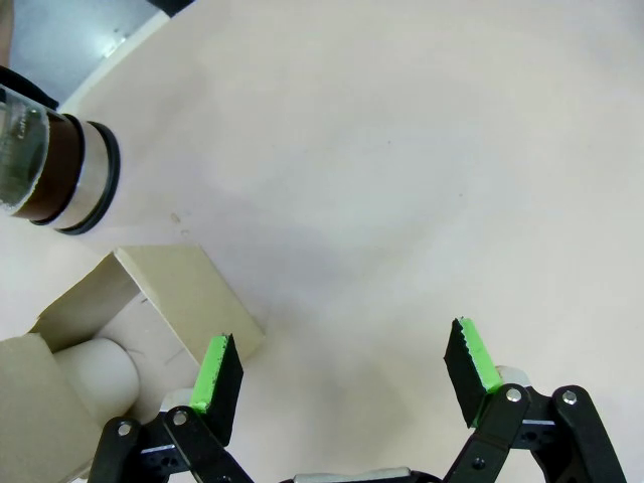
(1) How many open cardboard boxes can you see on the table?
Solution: One
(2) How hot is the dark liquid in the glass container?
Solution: I can't tell from a photo
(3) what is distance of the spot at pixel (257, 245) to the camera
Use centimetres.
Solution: Approx. 24.9cm
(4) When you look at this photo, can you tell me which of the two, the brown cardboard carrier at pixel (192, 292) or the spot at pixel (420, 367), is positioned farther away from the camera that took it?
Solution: The spot at pixel (420, 367)
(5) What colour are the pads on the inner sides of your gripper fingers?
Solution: Bright green
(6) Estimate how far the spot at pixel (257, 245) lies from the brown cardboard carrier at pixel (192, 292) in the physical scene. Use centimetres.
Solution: Approx. 6.5cm
